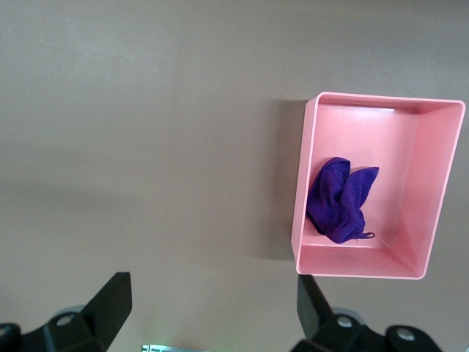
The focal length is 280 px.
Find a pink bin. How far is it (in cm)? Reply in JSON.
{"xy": [406, 136], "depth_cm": 55.4}
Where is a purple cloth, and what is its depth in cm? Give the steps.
Position in the image: (338, 194)
Endpoints: (338, 243), (344, 159)
Size in pixels = √((344 − 338)² + (243 − 159)²) = 84 px
Actual size ≈ 16.0 cm
Depth = focal length × actual size / size in pixels = 280 × 16.0 / 84 = 53.3 cm
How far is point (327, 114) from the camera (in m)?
0.542
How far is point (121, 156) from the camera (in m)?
0.559
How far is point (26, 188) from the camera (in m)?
0.573
